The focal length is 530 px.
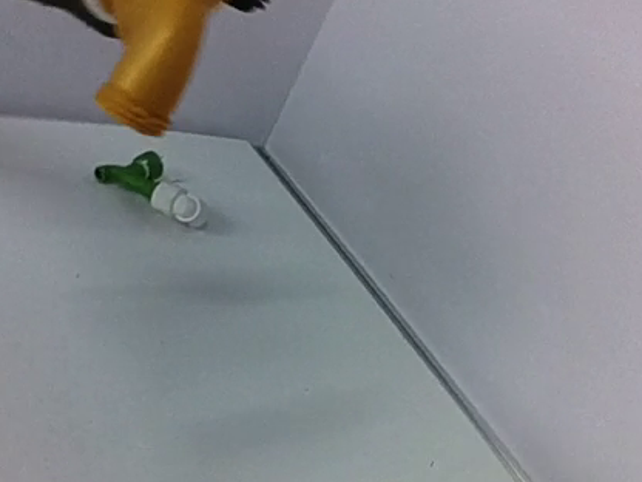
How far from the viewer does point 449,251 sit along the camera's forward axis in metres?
0.669

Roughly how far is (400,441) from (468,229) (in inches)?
11.07

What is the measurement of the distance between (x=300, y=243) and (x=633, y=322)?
434 mm

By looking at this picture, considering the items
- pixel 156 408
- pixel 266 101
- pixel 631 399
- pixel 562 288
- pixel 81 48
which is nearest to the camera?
pixel 156 408

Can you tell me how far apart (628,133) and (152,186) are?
21.45 inches

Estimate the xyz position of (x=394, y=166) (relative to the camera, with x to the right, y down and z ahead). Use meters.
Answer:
(0.103, -0.106, 0.745)

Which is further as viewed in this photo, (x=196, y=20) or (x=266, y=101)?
(x=266, y=101)

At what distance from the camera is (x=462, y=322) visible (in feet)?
2.131

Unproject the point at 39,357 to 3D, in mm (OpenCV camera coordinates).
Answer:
(-234, 93, 392)

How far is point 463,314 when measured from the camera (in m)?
0.648

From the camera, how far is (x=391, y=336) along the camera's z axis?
25.15 inches

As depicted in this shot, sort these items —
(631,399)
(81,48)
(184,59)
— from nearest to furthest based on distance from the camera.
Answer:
1. (184,59)
2. (631,399)
3. (81,48)

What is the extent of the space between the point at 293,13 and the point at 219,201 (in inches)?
13.92

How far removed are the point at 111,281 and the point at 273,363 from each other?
18.2cm

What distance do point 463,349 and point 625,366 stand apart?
0.213 meters

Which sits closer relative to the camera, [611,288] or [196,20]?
[196,20]

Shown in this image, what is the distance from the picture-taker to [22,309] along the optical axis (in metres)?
0.420

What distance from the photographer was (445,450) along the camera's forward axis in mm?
515

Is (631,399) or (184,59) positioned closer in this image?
(184,59)

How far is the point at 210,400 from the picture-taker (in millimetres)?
442

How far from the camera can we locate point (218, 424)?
0.424 meters

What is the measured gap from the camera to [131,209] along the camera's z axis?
618 millimetres

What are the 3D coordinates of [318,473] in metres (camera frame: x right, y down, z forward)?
(-0.002, 0.199, 0.426)
